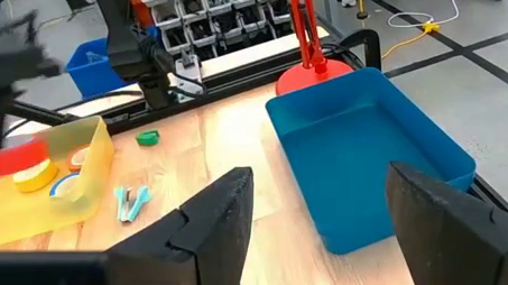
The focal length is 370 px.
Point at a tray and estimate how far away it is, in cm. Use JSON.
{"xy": [351, 125], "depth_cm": 57.9}
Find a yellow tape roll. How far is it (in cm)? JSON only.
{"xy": [31, 178], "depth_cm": 59.1}
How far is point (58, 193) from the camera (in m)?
0.505
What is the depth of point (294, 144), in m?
0.572
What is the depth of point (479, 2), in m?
2.721
